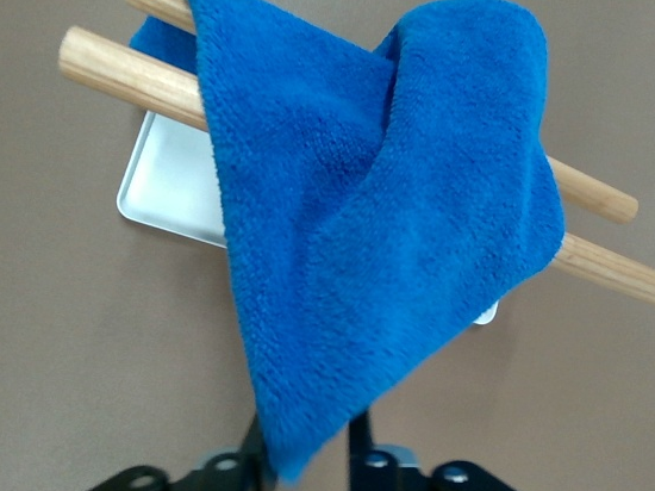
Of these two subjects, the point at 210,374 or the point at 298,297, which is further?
the point at 210,374

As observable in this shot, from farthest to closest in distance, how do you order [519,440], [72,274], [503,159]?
[519,440] → [72,274] → [503,159]

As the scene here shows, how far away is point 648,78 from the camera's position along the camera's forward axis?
34.8cm

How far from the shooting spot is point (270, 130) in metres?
0.136

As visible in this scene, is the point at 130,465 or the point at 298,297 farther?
the point at 130,465

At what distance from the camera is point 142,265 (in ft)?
0.843

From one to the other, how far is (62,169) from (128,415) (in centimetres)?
13.6

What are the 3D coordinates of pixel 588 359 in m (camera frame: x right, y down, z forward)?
(0.187, 0.081, 0.320)

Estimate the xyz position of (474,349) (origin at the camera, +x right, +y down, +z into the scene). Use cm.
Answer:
(9.7, 6.9, 30.0)

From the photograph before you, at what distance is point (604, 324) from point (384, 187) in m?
0.274

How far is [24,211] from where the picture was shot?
0.246m

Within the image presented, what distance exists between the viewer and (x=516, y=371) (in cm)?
30.6

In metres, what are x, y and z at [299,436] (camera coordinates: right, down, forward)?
(-0.007, 0.046, 0.110)

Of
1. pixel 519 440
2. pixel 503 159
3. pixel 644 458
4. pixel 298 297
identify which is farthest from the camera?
pixel 644 458

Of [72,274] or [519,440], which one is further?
[519,440]

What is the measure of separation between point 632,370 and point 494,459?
12.8 centimetres

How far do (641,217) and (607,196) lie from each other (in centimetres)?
16.3

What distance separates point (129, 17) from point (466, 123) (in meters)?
0.212

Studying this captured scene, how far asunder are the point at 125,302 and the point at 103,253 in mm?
29

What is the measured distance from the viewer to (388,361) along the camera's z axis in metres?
0.119

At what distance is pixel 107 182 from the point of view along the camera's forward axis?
0.256 metres

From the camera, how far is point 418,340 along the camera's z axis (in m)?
0.125

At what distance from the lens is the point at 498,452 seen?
0.299 meters
